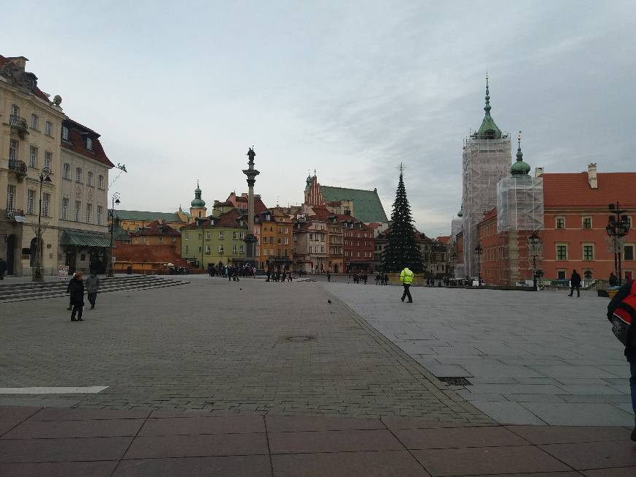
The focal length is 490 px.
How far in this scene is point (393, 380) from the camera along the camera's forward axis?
7313mm

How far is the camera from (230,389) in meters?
6.63

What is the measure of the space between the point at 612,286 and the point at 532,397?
29518mm

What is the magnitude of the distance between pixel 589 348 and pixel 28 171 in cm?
4000

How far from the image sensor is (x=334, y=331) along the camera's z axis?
12.8m

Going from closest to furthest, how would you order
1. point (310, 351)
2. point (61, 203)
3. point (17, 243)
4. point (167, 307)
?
point (310, 351)
point (167, 307)
point (17, 243)
point (61, 203)

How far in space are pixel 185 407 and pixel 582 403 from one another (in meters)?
4.84

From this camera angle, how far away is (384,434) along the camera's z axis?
4895 millimetres

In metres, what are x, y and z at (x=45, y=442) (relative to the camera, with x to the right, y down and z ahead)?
(-2.54, 1.90, 4.55)

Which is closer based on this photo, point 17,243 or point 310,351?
point 310,351

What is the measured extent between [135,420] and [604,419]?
5.13 metres

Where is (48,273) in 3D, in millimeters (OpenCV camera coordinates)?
(-22463, 2965, 40733)

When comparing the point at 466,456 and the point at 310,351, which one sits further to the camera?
the point at 310,351

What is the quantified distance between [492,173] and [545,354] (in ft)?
223

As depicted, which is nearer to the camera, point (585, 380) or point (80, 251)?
point (585, 380)

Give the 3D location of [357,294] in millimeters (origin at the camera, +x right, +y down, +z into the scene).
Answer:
(2464, 3493, 30455)

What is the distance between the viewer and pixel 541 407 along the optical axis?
5.85 meters

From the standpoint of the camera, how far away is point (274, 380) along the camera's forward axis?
7.19 metres

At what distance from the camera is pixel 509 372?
25.7 feet

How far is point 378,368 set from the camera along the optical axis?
8.15 metres

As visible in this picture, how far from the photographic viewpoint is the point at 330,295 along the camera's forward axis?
29.4 meters

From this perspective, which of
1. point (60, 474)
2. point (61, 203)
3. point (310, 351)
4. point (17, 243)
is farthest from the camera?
point (61, 203)

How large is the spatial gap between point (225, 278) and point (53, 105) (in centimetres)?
2680
